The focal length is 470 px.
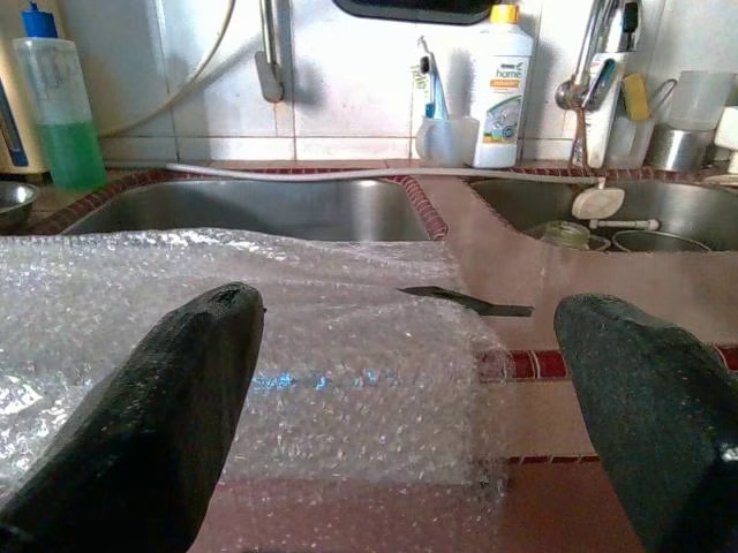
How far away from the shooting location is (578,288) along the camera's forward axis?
13.87 inches

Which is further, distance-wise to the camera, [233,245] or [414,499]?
[233,245]

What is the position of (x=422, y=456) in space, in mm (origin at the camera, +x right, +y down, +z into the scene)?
(29, 100, 249)

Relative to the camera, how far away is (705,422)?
2.37 inches

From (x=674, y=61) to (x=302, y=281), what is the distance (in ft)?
2.494

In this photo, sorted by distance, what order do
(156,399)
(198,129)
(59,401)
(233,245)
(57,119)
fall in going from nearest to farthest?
1. (156,399)
2. (59,401)
3. (233,245)
4. (57,119)
5. (198,129)

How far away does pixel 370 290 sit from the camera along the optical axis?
30.9 centimetres

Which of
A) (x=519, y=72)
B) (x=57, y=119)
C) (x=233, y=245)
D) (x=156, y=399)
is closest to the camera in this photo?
(x=156, y=399)

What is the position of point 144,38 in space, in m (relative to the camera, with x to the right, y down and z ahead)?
(-0.330, -0.345, 0.680)

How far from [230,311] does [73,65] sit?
0.611 m

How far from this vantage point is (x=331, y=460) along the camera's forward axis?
0.247 meters

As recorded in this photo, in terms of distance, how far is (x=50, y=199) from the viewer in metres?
0.545

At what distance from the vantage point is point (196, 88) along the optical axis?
714mm

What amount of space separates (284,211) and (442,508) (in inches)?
20.93

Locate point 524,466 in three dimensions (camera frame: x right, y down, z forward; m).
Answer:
(0.093, 0.117, 0.276)

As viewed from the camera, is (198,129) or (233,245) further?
(198,129)

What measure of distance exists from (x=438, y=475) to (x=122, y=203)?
1.839 feet

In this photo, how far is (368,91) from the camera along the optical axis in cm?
73.4

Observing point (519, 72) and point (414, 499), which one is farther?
point (519, 72)

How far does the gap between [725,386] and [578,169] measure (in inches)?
29.72

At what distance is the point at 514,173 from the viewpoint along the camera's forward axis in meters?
0.682

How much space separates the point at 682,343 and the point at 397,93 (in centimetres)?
73.0

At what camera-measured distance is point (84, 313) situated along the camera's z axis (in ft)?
0.928
